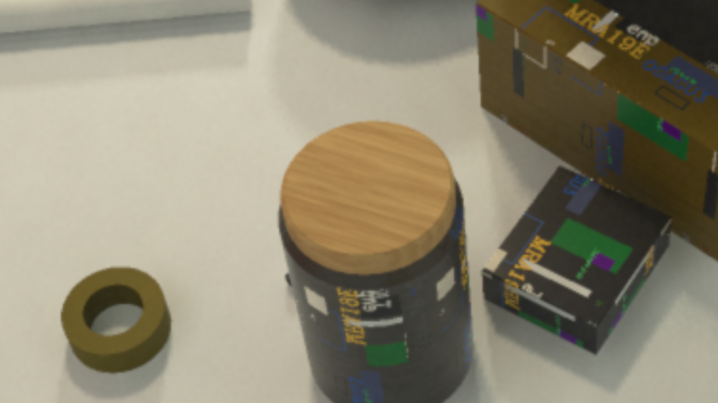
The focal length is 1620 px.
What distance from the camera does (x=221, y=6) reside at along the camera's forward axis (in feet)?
3.268

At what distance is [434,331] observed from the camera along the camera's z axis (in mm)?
769

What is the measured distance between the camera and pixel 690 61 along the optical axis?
2.746 feet

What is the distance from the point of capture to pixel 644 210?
2.811ft

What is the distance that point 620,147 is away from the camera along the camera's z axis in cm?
86.3

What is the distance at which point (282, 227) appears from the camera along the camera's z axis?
2.458 ft

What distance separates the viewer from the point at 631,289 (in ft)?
2.771

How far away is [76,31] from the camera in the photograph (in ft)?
3.326

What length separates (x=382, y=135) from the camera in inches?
29.62
